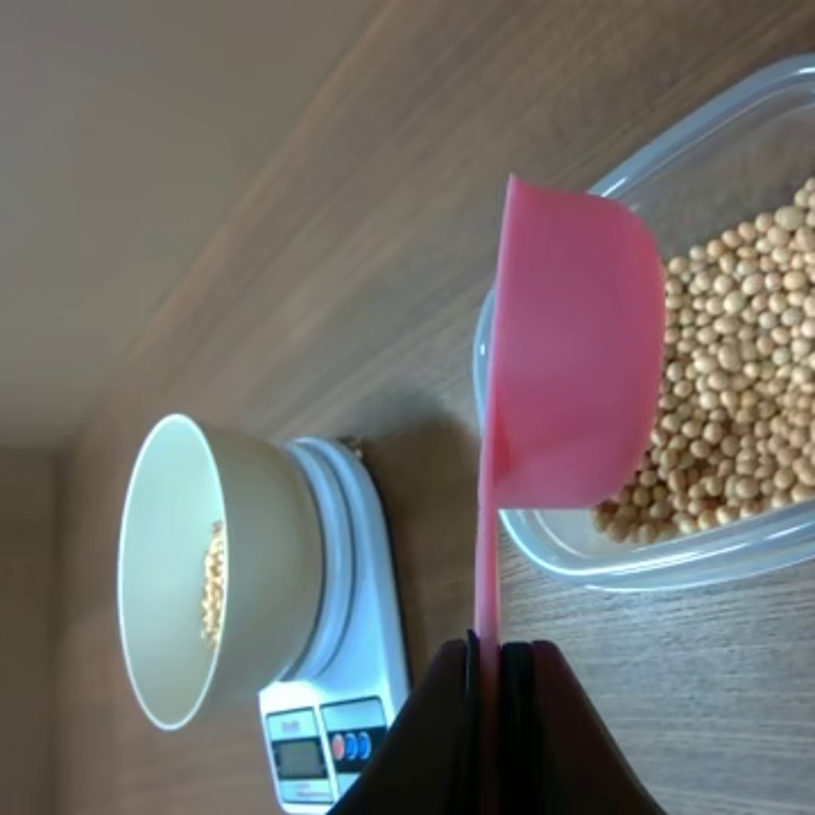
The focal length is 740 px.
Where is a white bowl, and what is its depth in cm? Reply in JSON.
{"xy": [225, 462], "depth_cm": 36.0}
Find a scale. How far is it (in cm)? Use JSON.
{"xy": [331, 705], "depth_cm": 41.0}
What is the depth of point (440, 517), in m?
0.386
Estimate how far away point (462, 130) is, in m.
0.400
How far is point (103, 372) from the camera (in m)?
0.890
